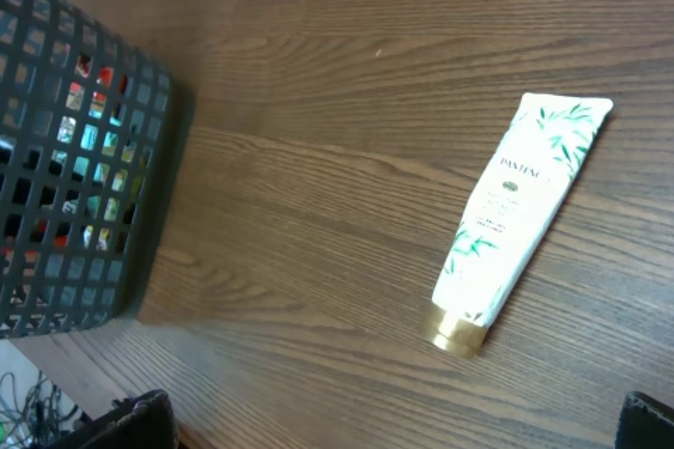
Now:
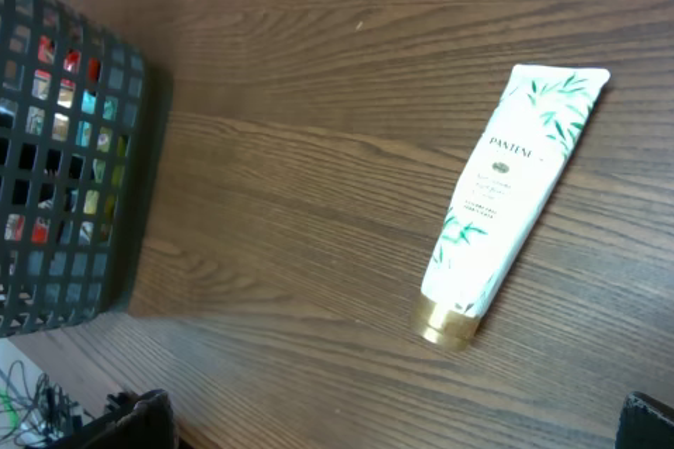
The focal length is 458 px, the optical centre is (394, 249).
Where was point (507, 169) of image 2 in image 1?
[516, 188]
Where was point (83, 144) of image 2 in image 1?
[109, 154]
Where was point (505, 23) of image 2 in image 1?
[516, 55]
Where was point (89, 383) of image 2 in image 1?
[93, 389]
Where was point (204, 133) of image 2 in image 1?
[224, 147]
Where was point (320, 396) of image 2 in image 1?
[327, 403]
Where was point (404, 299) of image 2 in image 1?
[414, 310]
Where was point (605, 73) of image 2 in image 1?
[608, 103]
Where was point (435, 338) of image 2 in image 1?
[445, 345]
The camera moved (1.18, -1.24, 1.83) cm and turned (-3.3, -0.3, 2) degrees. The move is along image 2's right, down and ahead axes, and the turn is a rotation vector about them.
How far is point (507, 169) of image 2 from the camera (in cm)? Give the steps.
Same point in image 1: (516, 188)
Lens distortion: small
Without the rotation = (516, 188) rotated by (3.3, 0.3, -2) degrees = (517, 156)
Shift in y = 156 - 169 = -13 px
Pixels from centre = 156 - 249 = -93 px
Depth = (focal length · move down - pixels from centre · move ahead) / shift = (458 · (-1.24) - (-93) · 1.83) / (-13) = (-567.92 - (-170.19)) / (-13) = -397.73 / (-13) = 30.6 cm
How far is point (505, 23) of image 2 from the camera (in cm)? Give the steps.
Same point in image 1: (516, 55)
Lens distortion: small
Without the rotation = (516, 55) rotated by (3.3, 0.3, -2) degrees = (514, 18)
Shift in x = 514 - 505 = 9 px, too small to triangulate
Depth ≈ 35.8 cm
